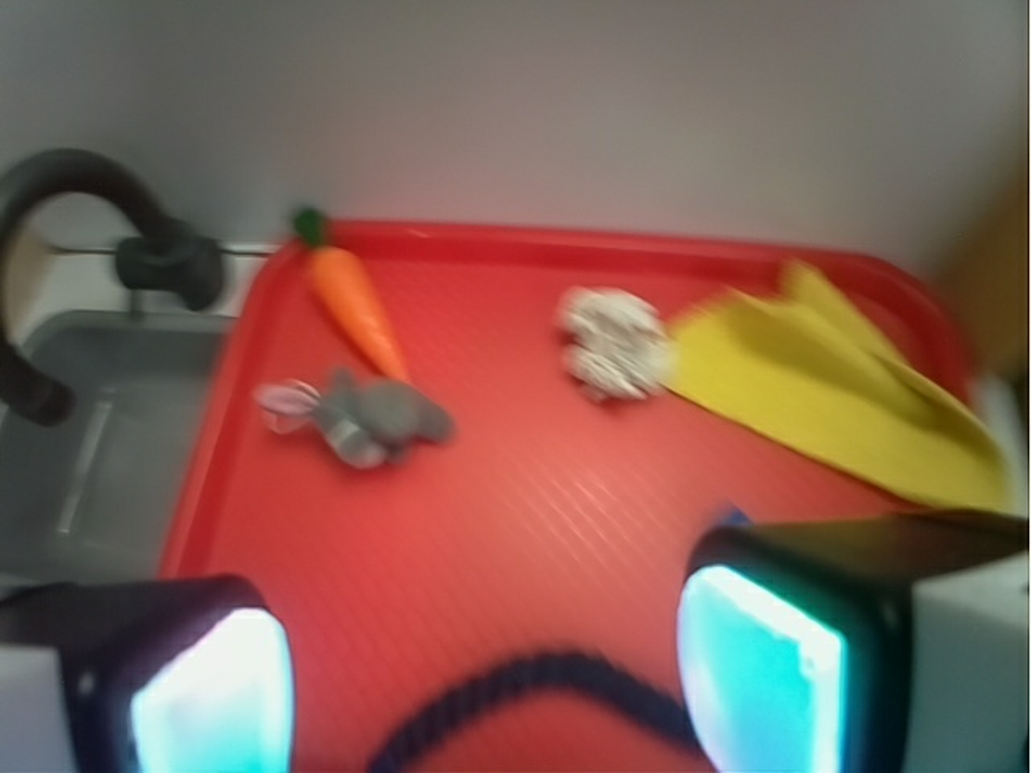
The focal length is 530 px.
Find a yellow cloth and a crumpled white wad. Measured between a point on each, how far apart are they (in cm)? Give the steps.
Yellow cloth: pixel (838, 405), depth: about 28.1 cm
Crumpled white wad: pixel (612, 342), depth: about 28.5 cm
Difference in the image plane: about 12.9 cm
Depth difference = 28.5 - 28.1 = 0.4 cm
Distance = sqrt(difference in the image plane^2 + depth difference^2) = sqrt(12.9^2 + 0.4^2) = 12.9 cm
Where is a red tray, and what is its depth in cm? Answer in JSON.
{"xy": [532, 533], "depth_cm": 26.2}
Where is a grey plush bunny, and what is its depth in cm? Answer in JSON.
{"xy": [372, 419], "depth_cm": 24.6}
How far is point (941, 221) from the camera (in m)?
0.290
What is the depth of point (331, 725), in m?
0.229
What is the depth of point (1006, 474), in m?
0.255
